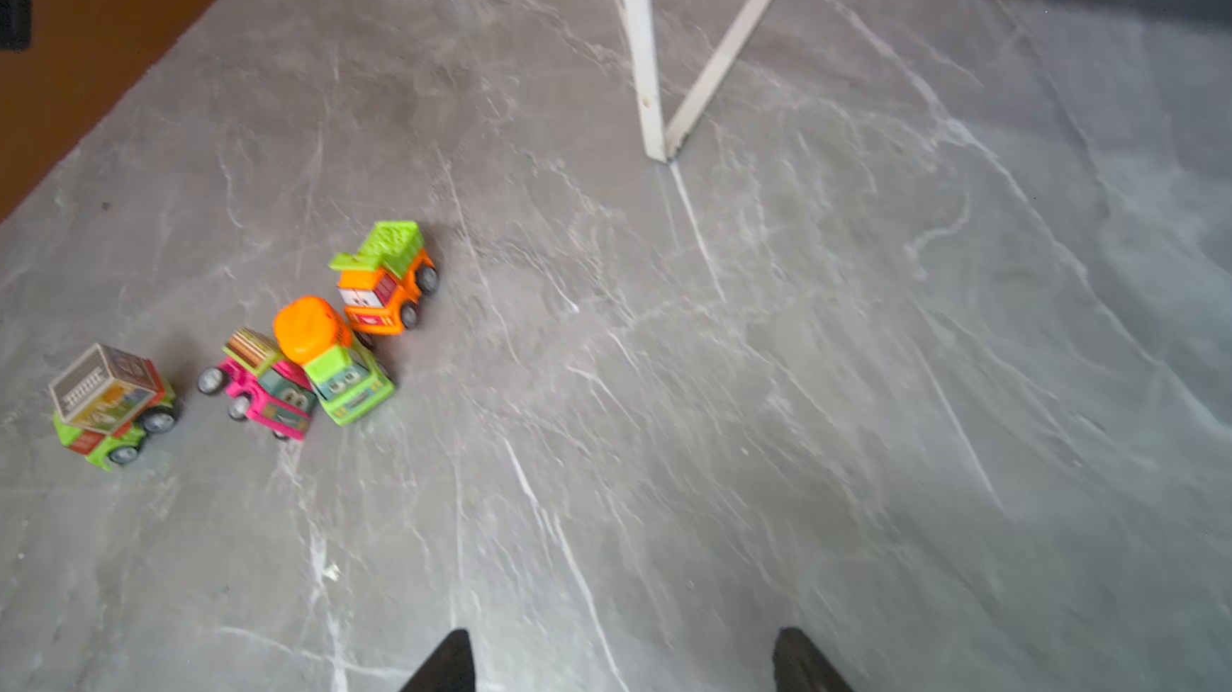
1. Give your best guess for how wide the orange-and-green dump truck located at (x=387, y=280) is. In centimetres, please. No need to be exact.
About 4 cm, judging by the image.
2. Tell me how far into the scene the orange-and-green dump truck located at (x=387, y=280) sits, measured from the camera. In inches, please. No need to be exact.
9 in from the camera.
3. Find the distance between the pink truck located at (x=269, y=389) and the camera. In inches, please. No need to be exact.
Approximately 9 in.
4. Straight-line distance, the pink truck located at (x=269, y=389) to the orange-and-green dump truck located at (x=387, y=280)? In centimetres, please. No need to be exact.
About 7 cm apart.
